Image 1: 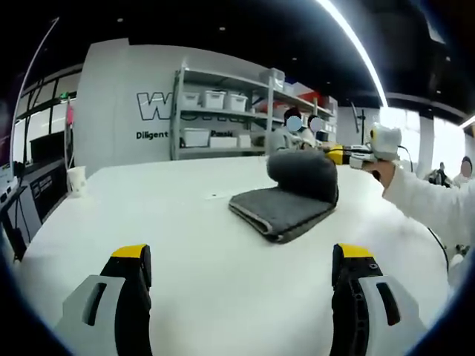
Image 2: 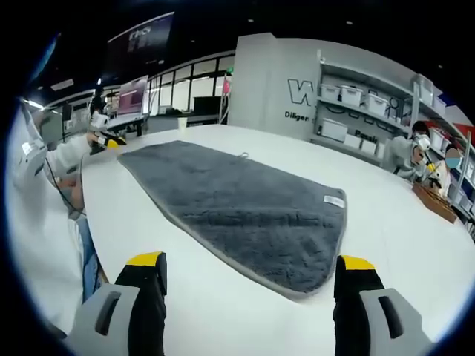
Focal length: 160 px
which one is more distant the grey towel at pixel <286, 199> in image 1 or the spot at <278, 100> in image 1 the spot at <278, 100> in image 1
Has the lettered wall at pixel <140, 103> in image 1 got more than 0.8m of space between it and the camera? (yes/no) yes
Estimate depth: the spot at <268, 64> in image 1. roughly 2.85m
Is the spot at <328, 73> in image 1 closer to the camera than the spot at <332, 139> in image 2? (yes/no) no
